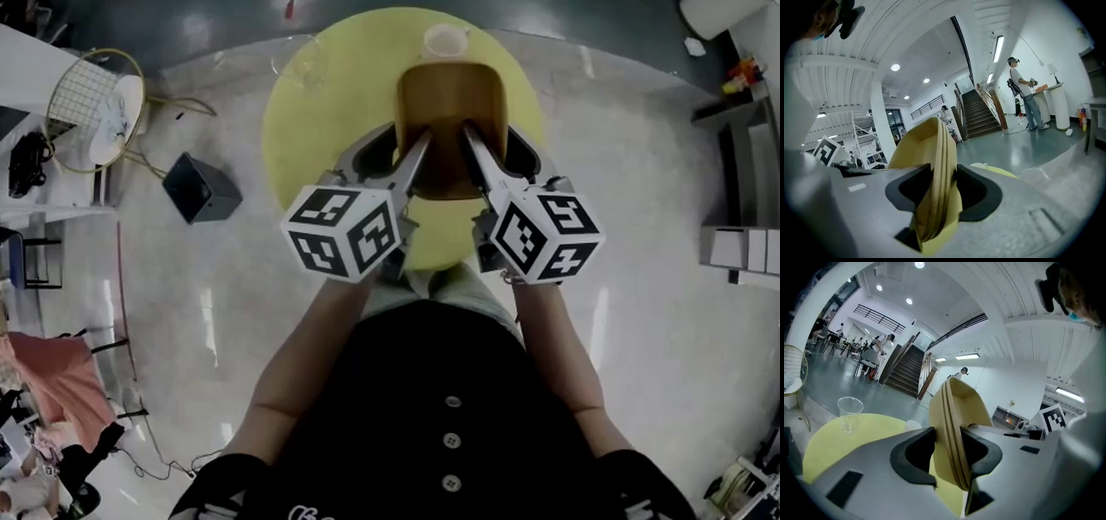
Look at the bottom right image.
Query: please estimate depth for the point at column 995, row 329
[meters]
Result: 1.164 meters.
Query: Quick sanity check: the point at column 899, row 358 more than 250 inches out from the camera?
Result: no
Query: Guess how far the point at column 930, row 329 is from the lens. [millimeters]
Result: Roughly 5588 millimeters from the viewpoint.
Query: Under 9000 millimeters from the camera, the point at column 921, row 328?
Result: yes
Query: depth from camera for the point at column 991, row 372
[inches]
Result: I'd say 85.7 inches.
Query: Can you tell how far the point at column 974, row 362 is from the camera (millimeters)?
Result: Its depth is about 2923 millimeters.
